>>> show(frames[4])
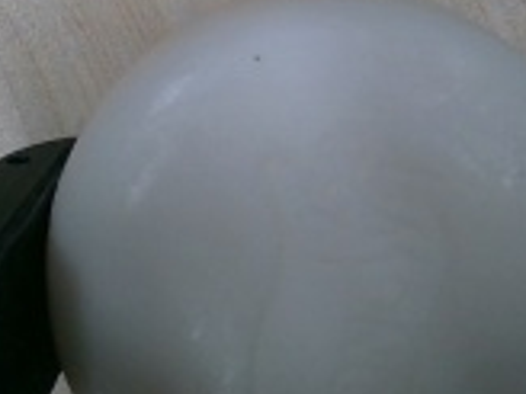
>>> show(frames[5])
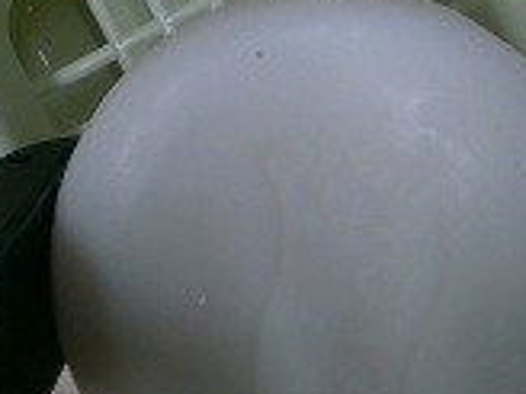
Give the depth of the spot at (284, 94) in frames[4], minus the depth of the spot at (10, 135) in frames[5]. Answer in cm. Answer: -3.8cm.
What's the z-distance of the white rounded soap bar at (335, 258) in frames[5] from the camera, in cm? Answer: Around 6.7cm.
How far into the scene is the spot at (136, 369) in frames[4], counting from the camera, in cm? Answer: Around 6.8cm.
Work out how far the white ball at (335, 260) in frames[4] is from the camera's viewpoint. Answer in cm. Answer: Around 6.4cm.
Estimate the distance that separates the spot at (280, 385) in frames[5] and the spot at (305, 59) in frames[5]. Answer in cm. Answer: Around 3.2cm.
